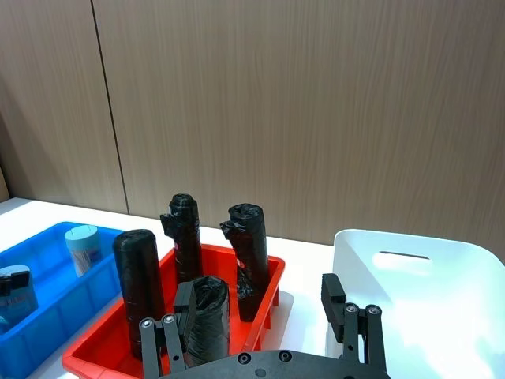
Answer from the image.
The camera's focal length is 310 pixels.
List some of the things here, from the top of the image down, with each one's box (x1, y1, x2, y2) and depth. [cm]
black plastic bag roll: [160, 193, 203, 283], 43.1 cm
black plastic bag roll: [220, 204, 270, 321], 38.6 cm
blue plastic bin: [0, 223, 122, 379], 39.0 cm
black plastic bag roll: [113, 230, 165, 359], 32.6 cm
white plastic bin: [333, 230, 505, 379], 43.4 cm
red plastic bin: [62, 245, 285, 379], 34.5 cm
black plastic bag roll: [186, 276, 230, 366], 24.1 cm

